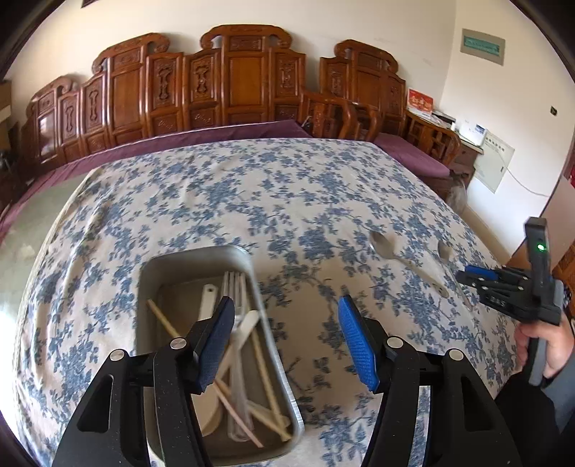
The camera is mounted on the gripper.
Which of the spot at pixel x=423, y=331 and the spot at pixel x=350, y=382 is the camera farther from?
spot at pixel x=423, y=331

Which one's further back, the spot at pixel x=313, y=314 or the spot at pixel x=384, y=71?
spot at pixel x=384, y=71

Depth to the spot at pixel x=419, y=342, please. [centimetres] Leave out the unit.
22.0

How far are the spot at pixel x=384, y=71 and the spot at pixel x=209, y=167 from each other, in centimetres? Leave out the unit.
147.2

Tell me how far into the scene the spot at pixel x=437, y=360 sits, measured from the camera. [centimetres] Leave out the unit.
6.4

At what distance from the camera does the spot at pixel x=209, y=167 appear, in centimetres? Leave out the unit.
46.8

